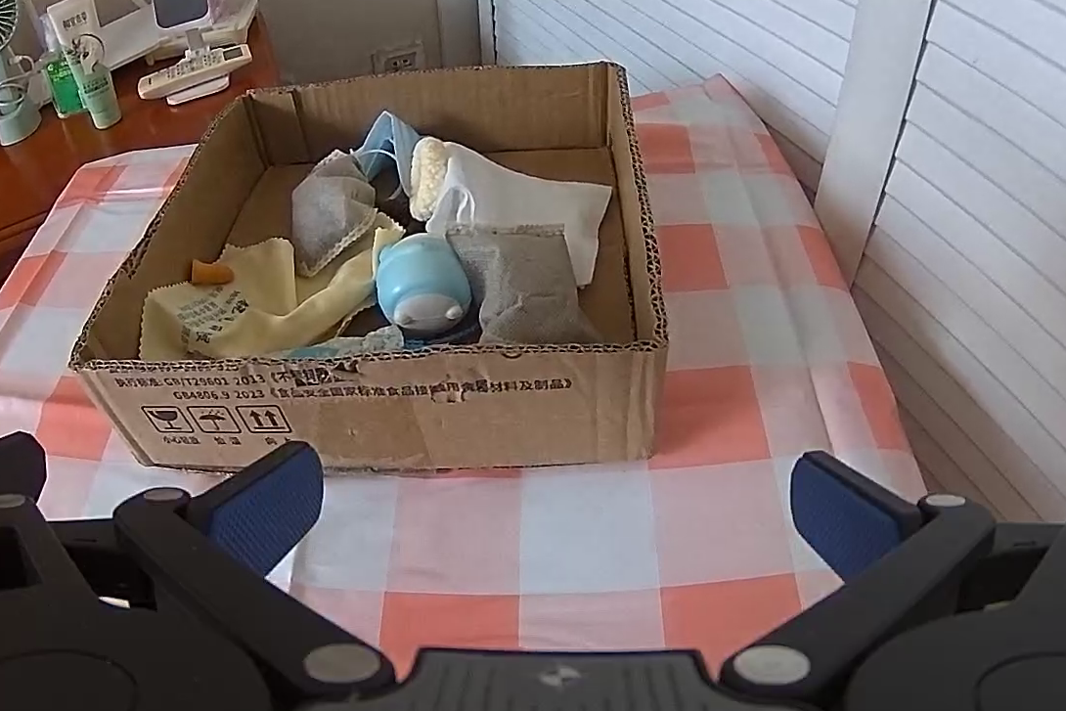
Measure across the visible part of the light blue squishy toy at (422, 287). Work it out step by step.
Actual size: about 4.3 cm
Edges: (378, 306), (463, 270)
Size in pixels = sqrt((463 - 378)^2 + (306 - 270)^2) = 92 px
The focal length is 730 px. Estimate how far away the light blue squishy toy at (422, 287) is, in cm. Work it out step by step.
Depth = focal length * actual size / size in pixels = 730 * 4.3 / 92 = 34.1 cm
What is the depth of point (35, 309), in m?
0.392
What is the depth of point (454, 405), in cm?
27.4
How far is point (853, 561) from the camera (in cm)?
11.4
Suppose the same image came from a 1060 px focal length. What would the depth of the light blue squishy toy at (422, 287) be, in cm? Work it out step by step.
Depth = focal length * actual size / size in pixels = 1060 * 4.3 / 92 = 49.5 cm
